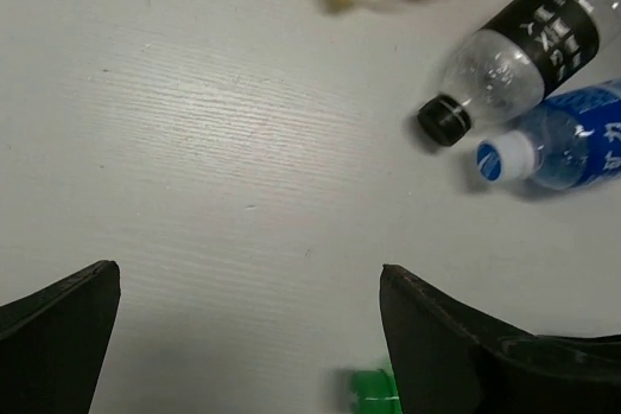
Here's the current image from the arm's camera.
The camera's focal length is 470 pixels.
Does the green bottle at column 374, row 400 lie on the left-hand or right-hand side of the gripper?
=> Right
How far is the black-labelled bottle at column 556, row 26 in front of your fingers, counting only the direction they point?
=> Approximately 17.8 cm
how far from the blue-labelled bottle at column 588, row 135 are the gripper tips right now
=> Approximately 24.3 cm
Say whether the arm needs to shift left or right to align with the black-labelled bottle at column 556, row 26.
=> Right
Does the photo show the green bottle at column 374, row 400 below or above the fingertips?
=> Below
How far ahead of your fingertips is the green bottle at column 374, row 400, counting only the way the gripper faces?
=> Approximately 1.0 cm
